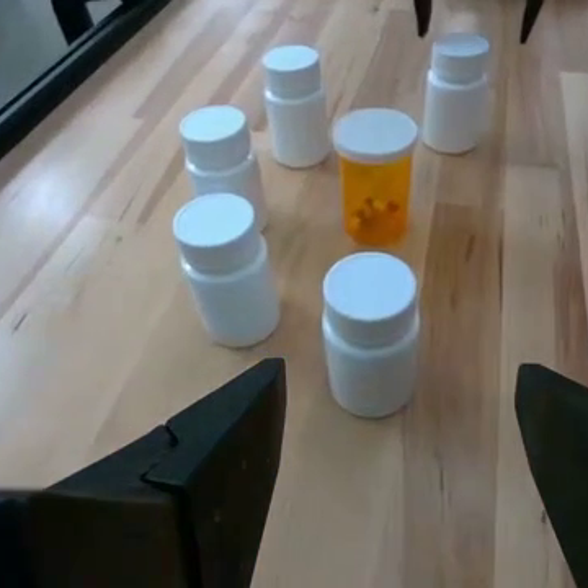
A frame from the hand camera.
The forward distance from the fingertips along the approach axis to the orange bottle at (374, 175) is 19 cm.
